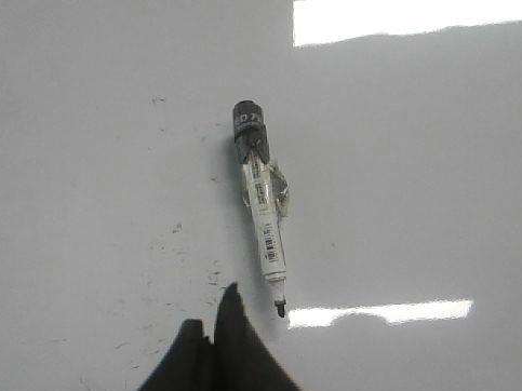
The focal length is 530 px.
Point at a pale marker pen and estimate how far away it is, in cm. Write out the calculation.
Location: (250, 129)
Edges: (247, 101), (282, 316)
Apparent size = sqrt((282 - 247)^2 + (316 - 101)^2) = 218 px
True size ≈ 13.5 cm
Distance from the camera = focal length * true size / apparent size = 530 * 13.5 / 218 = 32.8 cm
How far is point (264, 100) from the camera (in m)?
0.361
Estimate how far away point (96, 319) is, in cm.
34.0
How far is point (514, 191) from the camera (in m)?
0.336
